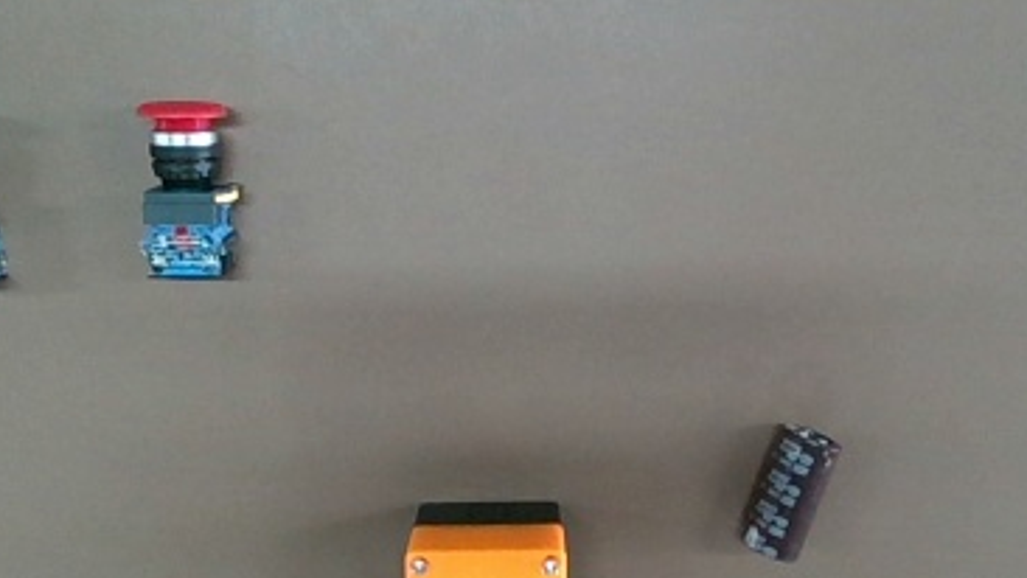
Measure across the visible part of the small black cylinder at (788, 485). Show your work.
Physical size ≈ 6.7 cm
Opposite edges: (760, 556), (811, 428)
Size in the image = √((811 - 760)² + (556 - 428)²) = 138 px
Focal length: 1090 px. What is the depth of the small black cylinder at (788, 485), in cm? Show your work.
Depth = focal length × physical size / size in the image = 1090 × 6.7 / 138 = 52.9 cm
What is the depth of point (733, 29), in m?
0.50
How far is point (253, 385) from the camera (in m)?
0.53
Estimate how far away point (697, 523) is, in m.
0.55
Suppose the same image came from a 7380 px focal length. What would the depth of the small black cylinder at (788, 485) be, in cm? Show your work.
Depth = focal length × physical size / size in the image = 7380 × 6.7 / 138 = 358.3 cm
